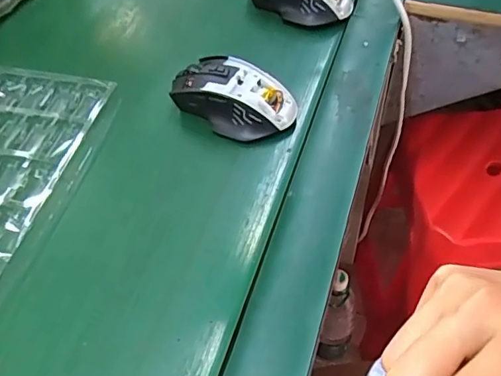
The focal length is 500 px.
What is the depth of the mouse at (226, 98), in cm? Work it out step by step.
Endpoints: (187, 66), (284, 131)
True size ~ 10.3 cm
Apparent size = sqrt((284 - 187)**2 + (131 - 66)**2) = 117 px
Distance from the camera = focal length * true size / apparent size = 500 * 10.3 / 117 = 44.0 cm
